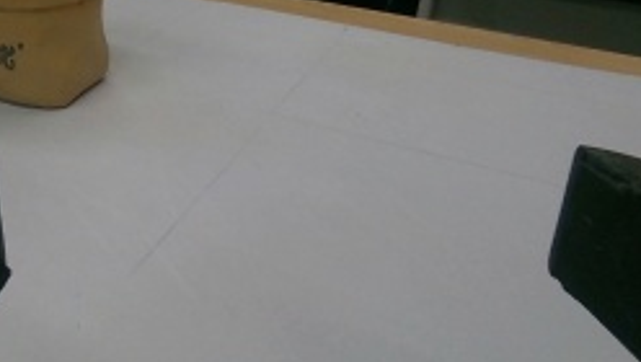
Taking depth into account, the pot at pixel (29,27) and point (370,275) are 20.3 cm apart.
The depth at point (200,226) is 23.1 cm.
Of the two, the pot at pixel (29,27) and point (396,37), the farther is point (396,37).
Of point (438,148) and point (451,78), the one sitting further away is point (451,78).
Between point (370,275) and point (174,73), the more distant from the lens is point (174,73).
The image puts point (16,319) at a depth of 18.1 cm.
